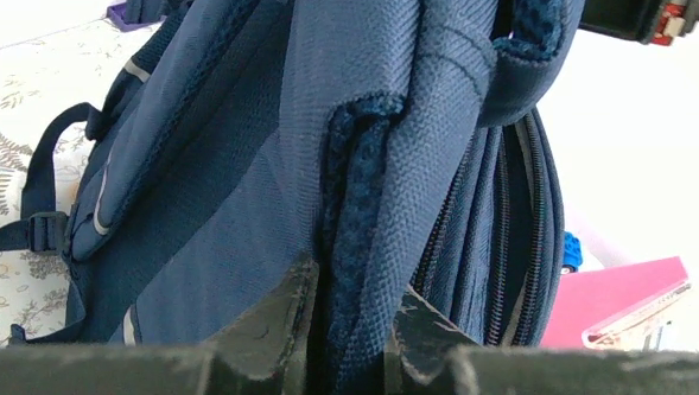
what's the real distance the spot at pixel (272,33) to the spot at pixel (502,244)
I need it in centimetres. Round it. Around 11 centimetres.
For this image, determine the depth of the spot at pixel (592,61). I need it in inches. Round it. The camera is 27 inches from the spot at pixel (592,61).
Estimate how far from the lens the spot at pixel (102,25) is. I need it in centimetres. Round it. I'd estimate 58 centimetres.
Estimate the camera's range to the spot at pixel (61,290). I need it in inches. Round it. Depth: 17 inches.
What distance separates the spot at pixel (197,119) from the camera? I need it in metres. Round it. Roughly 0.21 metres.
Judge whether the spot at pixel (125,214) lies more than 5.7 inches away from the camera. yep
